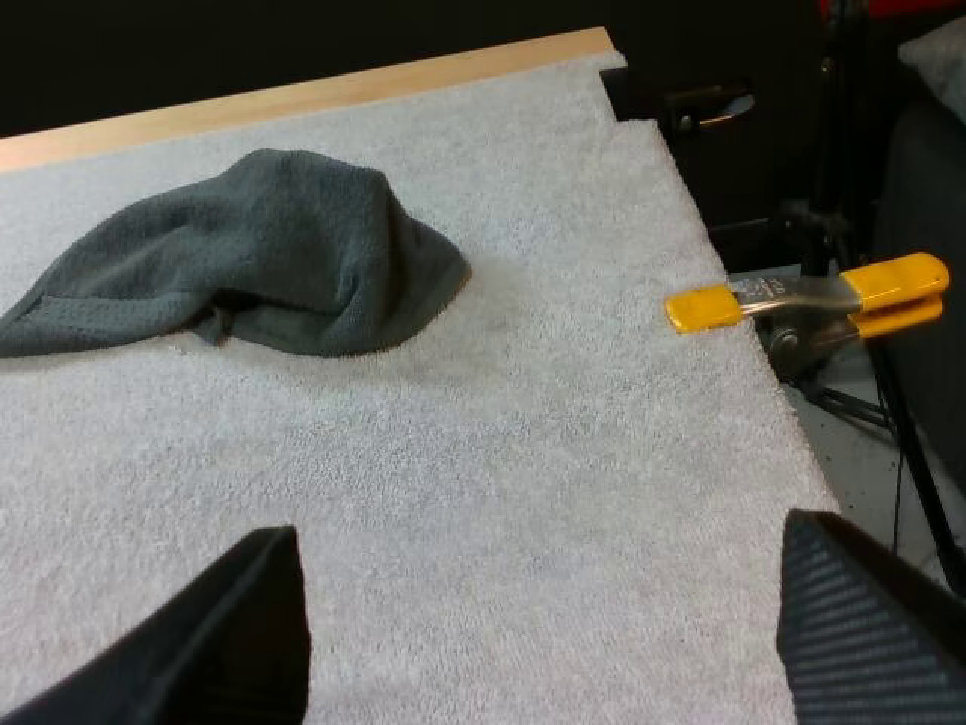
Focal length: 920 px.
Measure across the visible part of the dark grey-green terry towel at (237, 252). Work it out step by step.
True span ~ 22.1 cm
Edge pixels: (65, 252), (459, 252)
Span in pixels = 459 - 65 = 394 px
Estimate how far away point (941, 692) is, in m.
0.080
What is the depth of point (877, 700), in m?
0.091
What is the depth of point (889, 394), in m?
1.006
